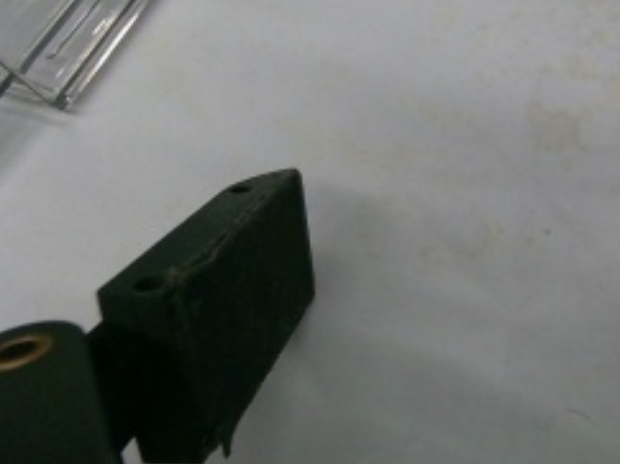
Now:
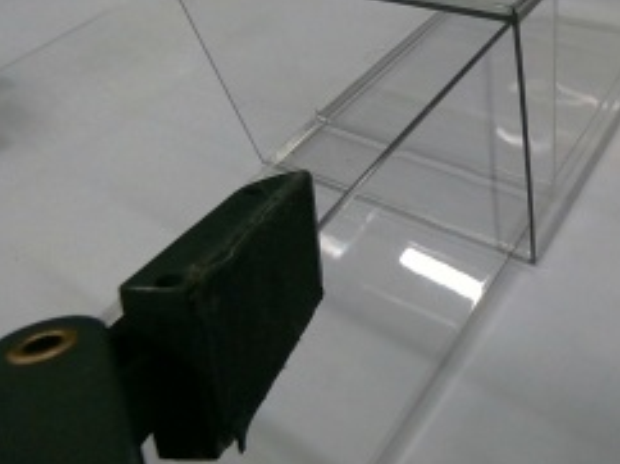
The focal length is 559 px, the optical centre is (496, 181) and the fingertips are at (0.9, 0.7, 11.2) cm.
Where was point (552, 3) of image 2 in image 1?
out of view
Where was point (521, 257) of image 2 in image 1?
[35, 93]
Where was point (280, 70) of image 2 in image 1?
out of view
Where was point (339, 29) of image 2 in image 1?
out of view
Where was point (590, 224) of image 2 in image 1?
[199, 21]
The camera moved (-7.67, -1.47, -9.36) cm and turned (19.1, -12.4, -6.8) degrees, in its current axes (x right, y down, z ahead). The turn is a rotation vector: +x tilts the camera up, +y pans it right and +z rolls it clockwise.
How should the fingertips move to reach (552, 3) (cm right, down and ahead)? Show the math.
Same point in image 1: out of view, so can't triangulate
Estimated depth ≈ 16.8 cm
Right of the camera = (x - centre x) · depth / focal length = (552 - 496) · 16.8 / 559 = 1.7 cm
Down from the camera = (y - centre y) · depth / focal length = (3 - 181) · 16.8 / 559 = -5.3 cm
Offset = (right, down, depth) - fingertips = (1.7, -5.3, 16.8) - (0.9, 0.7, 11.2) = (0.8, -6.0, 5.6) cm
Between the fingers? no
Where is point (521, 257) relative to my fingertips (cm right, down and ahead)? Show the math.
Same point in image 1: (35, 93)
Lens distortion: small
Corrected for the turn = (35, 93) rotated by (-19.1, 12.4, 6.8) degrees = (214, 240)
Parallax in x = 214 - 521 = -307 px
Pixels from centre = 214 - 496 = -282 px
Depth = (focal length · move right - pixels from centre · move ahead) / parallax = (559 · (-7.67) - (-282) · (-9.36)) / (-307) = (-4287.53 - 2639.52) / (-307) = -6927.05 / (-307) = 22.6 cm
Right of the camera = (x - centre x) · depth / focal length = (521 - 496) · 22.6 / 559 = 1.0 cm
Down from the camera = (y - centre y) · depth / focal length = (257 - 181) · 22.6 / 559 = 3.1 cm
Offset = (right, down, depth) - fingertips = (1.0, 3.1, 22.6) - (0.9, 0.7, 11.2) = (0.1, 2.4, 11.4) cm
Between the fingers? no
